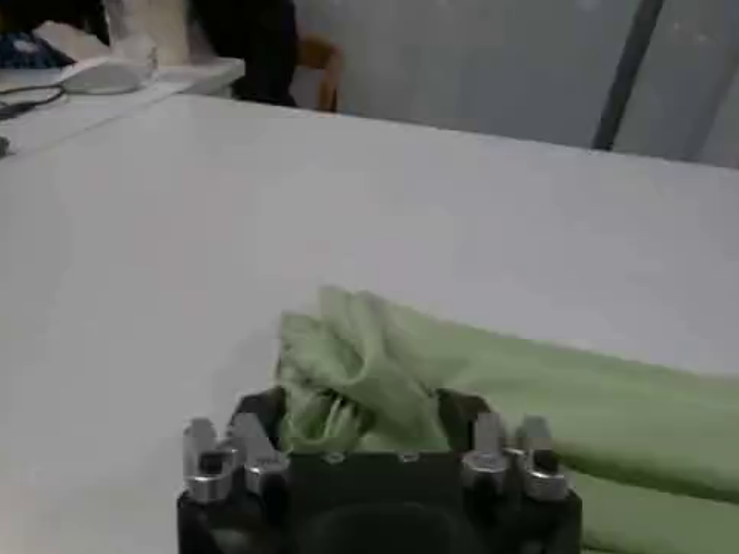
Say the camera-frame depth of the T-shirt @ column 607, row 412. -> Roughly 9.1 inches.
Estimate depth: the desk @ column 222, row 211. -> It's roughly 15.1 inches from the lens.
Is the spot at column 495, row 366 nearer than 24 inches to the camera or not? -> yes
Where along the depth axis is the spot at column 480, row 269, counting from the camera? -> Its depth is about 13.6 inches.
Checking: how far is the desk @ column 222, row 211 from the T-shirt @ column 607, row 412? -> ~11.4 inches
